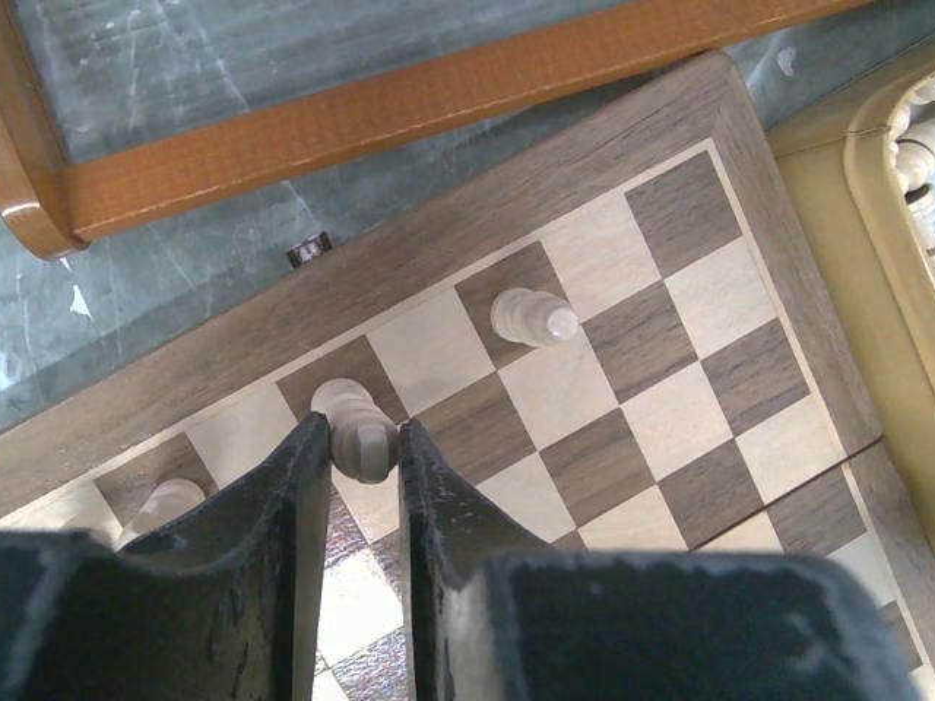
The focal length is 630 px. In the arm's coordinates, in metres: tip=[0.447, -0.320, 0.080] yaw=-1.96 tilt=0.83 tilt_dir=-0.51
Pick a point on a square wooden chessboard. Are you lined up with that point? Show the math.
Square wooden chessboard: at (671, 434)
Spot straight below the gripper: (366, 428)
Offset right in the picture ≈ 0.104 m
Offset up in the picture ≈ -0.012 m
Picture right, in the arm's axes = (cos(yaw), sin(yaw)) = (cos(-1.96), sin(-1.96)) = (-0.379, -0.925)
Picture up, in the arm's axes = (-sin(yaw), cos(yaw)) = (0.925, -0.379)
Move = offset right · picture right + offset up · picture up = 0.104 · (-0.379, -0.925) + (-0.012) · (0.925, -0.379) = (-0.051, -0.092) m
Goal = tip + move = (0.447, -0.320) + (-0.051, -0.092) = (0.396, -0.412) m
Length of the move = √((-0.051)² + (-0.092)²) = 0.105 m
Lined up (within 0.02 m)? 0.105 ≥ 0.02, so no
